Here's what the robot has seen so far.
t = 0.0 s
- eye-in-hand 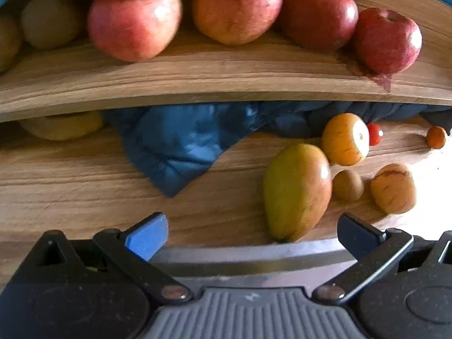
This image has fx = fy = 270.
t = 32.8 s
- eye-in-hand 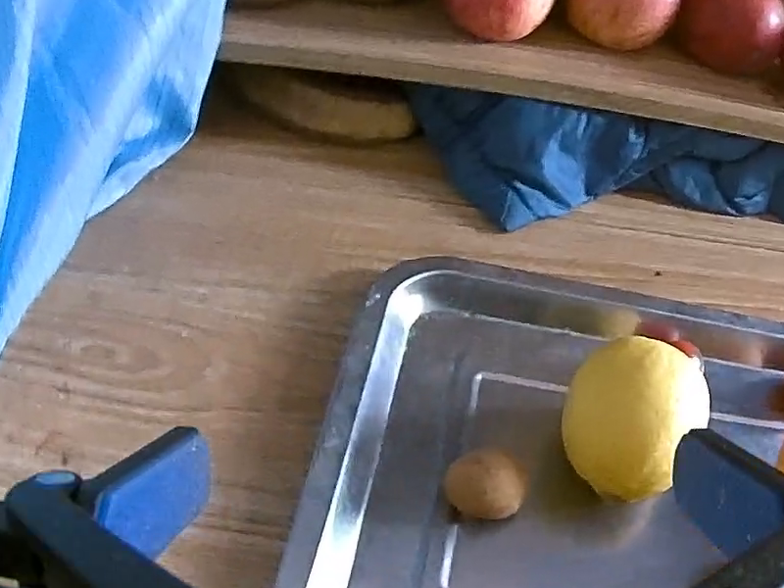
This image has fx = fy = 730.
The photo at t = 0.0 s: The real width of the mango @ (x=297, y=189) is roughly 5.0 cm.
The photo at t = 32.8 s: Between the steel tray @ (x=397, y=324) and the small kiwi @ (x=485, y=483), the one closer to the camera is the small kiwi.
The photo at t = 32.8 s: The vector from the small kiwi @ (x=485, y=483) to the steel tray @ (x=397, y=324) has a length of 8.9 cm.
